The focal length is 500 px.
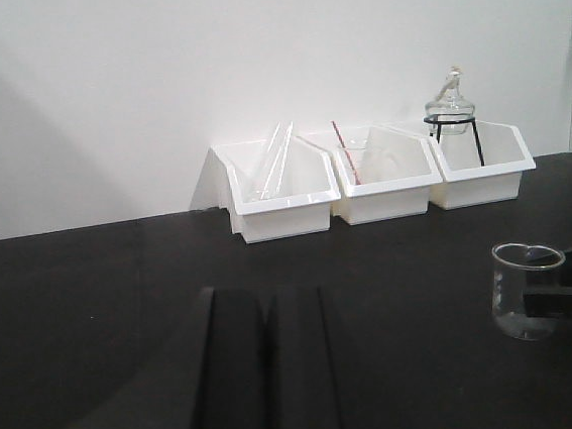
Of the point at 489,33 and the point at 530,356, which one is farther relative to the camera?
the point at 489,33

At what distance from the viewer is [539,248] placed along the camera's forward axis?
47.0cm

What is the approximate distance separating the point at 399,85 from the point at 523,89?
26.9 cm

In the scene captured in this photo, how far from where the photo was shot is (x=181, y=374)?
8.2cm

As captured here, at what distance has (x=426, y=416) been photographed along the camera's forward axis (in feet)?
1.213

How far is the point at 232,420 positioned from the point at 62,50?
0.809 metres

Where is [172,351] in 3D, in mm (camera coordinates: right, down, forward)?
(-20, 25, 90)

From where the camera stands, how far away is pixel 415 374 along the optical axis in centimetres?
41.5

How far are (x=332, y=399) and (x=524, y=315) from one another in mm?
419

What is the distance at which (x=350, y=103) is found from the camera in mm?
915

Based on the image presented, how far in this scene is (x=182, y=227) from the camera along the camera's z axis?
796 millimetres

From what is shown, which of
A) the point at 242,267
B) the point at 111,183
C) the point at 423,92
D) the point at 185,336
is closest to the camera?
the point at 185,336

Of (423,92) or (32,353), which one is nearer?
(32,353)

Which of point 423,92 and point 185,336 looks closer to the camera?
point 185,336

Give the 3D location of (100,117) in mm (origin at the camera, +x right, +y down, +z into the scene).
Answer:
(-302, -158, 797)

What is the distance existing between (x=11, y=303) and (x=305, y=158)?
45.9 cm

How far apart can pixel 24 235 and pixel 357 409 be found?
33.91 inches

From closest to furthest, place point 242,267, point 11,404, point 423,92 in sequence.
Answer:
point 11,404
point 242,267
point 423,92

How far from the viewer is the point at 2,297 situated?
0.604 meters

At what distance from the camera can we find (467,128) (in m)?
0.827

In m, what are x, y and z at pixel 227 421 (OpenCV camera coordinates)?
(-0.009, 0.031, 0.076)

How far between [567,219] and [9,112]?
2.741 feet

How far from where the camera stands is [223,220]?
815 mm
